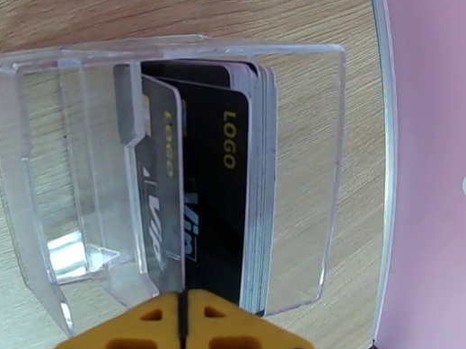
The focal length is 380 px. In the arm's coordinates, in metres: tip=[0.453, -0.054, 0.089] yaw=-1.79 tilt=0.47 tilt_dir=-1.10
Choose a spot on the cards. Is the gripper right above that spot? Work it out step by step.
Cards: pixel (224, 178)
Going straight down, the gripper lands at: (164, 274)
Offset right in the image ≈ 0.012 m
Offset up in the image ≈ 0.034 m
Image right, in the arm's axes = (cos(yaw), sin(yaw)) = (cos(-1.79), sin(-1.79)) = (-0.217, -0.976)
Image up, in the arm's axes = (-sin(yaw), cos(yaw)) = (0.976, -0.217)
Move = offset right * image right + offset up * image up = 0.012 * (-0.217, -0.976) + 0.034 * (0.976, -0.217) = (0.031, -0.019) m
Goal = tip + move = (0.453, -0.054) + (0.031, -0.019) = (0.484, -0.073) m
Length of the move = sqrt(0.031^2 + (-0.019)^2) = 0.036 m
Lined up (within 0.02 m)? 0.036 >= 0.02, so no
